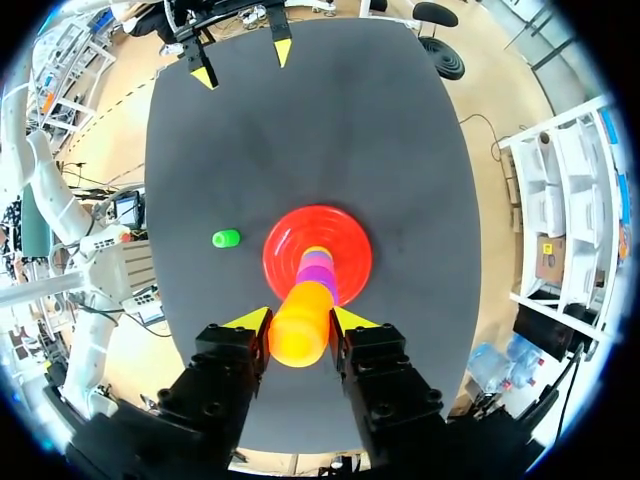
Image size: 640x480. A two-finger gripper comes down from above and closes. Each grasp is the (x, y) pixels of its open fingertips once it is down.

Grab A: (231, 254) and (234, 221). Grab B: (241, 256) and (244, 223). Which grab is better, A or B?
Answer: A

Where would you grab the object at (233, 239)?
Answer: [[226, 223], [230, 252]]

